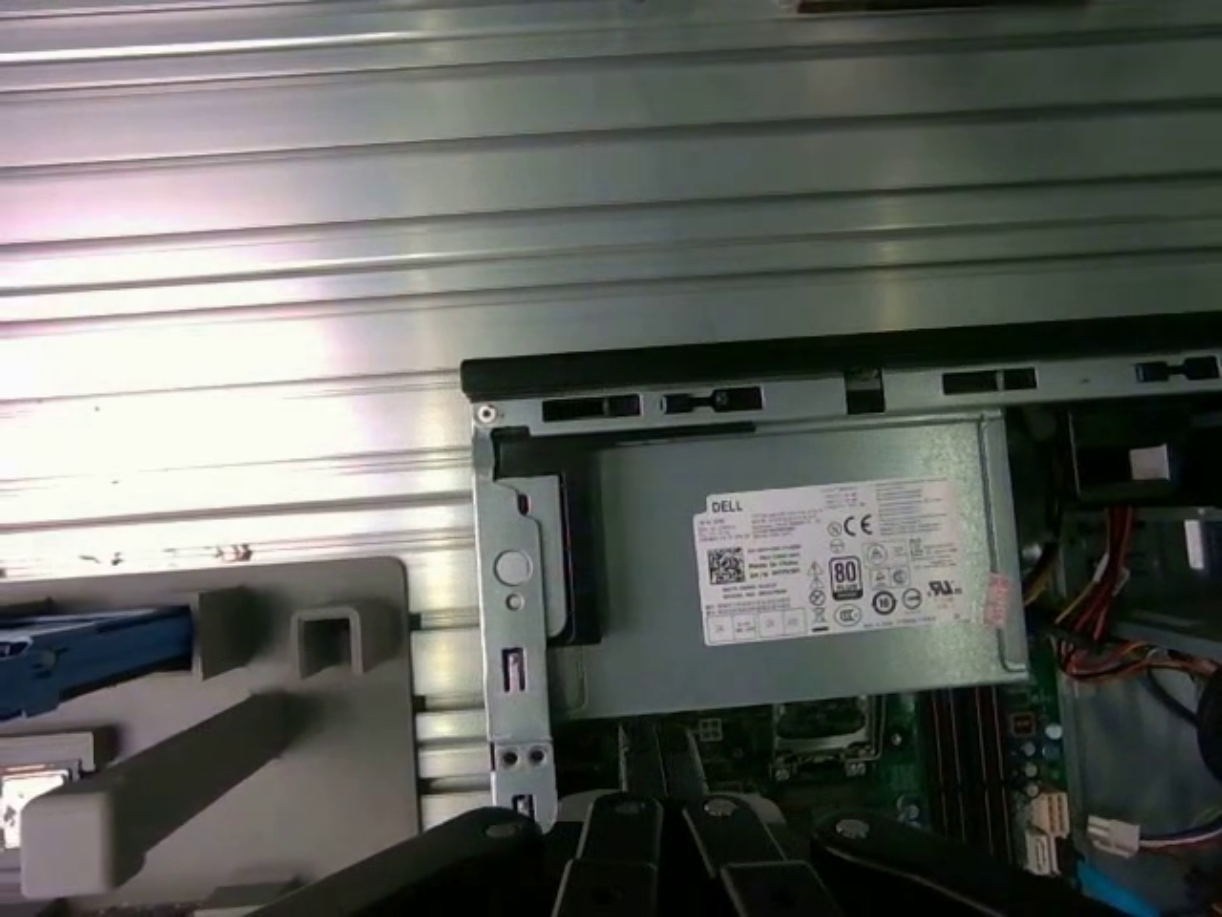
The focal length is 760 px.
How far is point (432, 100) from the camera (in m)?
0.39
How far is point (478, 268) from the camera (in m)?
0.38
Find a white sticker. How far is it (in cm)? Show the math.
Location: (837, 558)
Opposite edges: (697, 571), (961, 547)
Size in the image = √((961 - 697)² + (571 - 547)²) = 265 px
Real size ≈ 7.7 cm
Distance = focal length × real size / size in the image = 760 × 7.7 / 265 = 22.1 cm
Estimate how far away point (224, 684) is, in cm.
35.8
